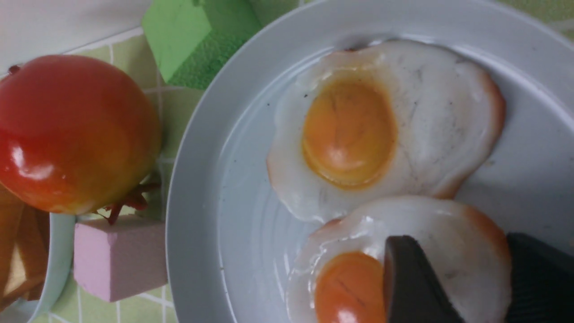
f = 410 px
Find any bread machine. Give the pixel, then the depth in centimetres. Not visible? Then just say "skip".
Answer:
skip
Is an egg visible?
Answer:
Yes.
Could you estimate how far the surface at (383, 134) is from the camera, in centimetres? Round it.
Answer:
14
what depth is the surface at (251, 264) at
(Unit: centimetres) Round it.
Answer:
19
